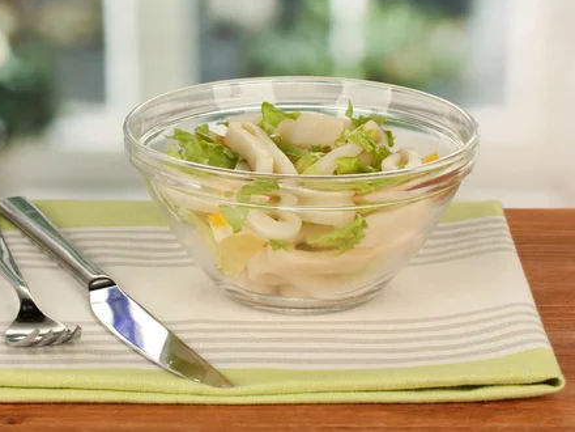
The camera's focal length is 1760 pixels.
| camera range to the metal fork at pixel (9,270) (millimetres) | 915 |
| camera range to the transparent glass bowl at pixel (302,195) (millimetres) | 834 |
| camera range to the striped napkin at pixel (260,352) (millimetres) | 832 |
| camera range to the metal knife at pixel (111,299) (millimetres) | 886 |
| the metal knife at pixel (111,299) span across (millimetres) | 18 |
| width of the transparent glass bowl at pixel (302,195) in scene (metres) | 0.150 |
